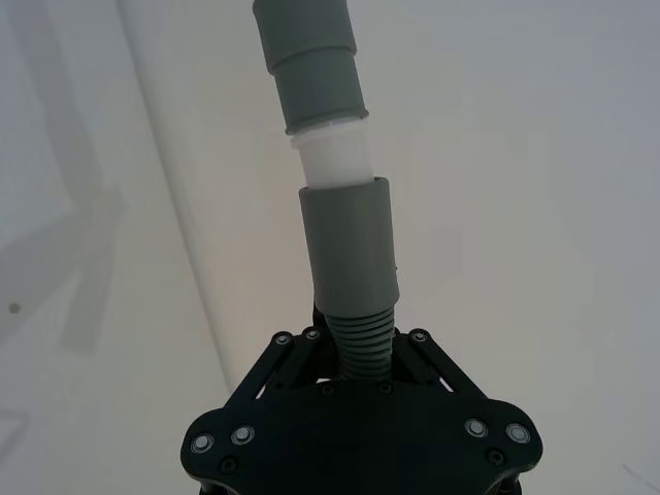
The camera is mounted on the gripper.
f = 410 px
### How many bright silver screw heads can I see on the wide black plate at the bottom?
There are four bright silver screw heads on the plate.

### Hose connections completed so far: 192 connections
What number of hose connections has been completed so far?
192 connections

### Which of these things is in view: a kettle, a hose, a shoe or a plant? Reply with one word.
Hose

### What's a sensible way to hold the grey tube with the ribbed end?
Grip the smooth, rigid section gently.

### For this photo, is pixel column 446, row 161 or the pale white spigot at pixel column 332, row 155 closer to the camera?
the pale white spigot at pixel column 332, row 155

